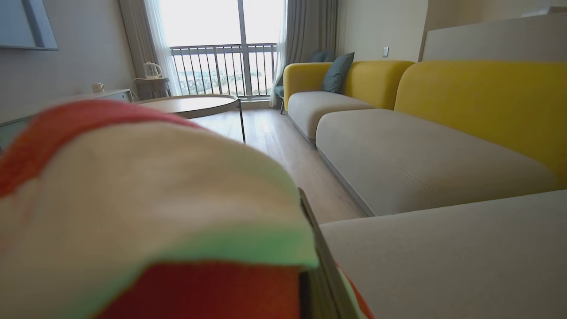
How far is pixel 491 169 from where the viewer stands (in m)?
0.64

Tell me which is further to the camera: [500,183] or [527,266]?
[500,183]

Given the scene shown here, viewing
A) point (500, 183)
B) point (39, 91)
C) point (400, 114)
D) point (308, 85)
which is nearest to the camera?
point (500, 183)

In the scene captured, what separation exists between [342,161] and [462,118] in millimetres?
626

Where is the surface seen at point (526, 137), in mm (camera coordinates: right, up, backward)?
(927, 80, -795)

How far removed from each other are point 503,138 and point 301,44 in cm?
305.4

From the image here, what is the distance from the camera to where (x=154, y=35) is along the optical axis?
9.935 feet

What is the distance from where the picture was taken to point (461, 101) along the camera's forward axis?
107.3 cm

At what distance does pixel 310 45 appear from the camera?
337.0 centimetres

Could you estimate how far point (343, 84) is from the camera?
2.34m

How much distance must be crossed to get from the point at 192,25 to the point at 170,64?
67.9 cm

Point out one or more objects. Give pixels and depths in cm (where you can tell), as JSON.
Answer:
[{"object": "round table", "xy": [195, 104]}, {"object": "seat", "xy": [443, 247], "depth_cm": 36.8}, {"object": "clothing", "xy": [133, 199]}]

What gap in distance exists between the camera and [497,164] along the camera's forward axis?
2.147 feet

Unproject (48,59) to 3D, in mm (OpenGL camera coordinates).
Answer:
(-2006, 852, -1774)

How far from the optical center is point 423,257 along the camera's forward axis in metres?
0.35

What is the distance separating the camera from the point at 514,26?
1084 millimetres

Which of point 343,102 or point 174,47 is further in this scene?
point 174,47

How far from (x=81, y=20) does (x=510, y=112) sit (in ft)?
11.57
